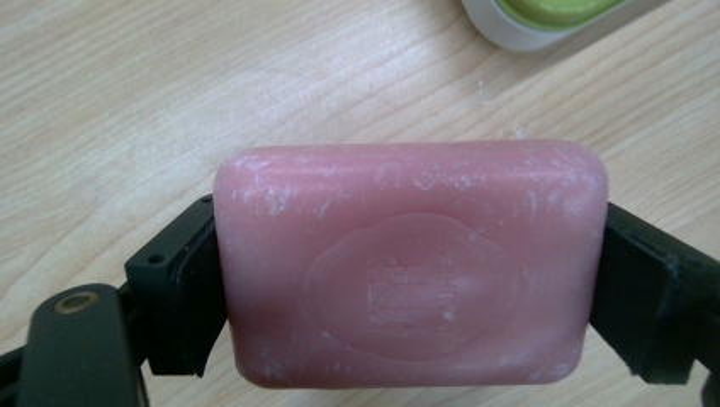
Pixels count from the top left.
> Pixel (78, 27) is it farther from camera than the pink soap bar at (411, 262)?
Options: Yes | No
Yes
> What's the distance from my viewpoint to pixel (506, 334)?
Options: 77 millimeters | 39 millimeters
77 millimeters
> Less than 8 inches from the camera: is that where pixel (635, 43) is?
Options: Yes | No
Yes
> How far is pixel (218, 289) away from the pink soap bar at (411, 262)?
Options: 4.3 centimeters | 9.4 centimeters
4.3 centimeters
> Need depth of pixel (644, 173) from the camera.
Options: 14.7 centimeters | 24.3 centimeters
14.7 centimeters
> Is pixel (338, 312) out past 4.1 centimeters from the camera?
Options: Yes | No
Yes
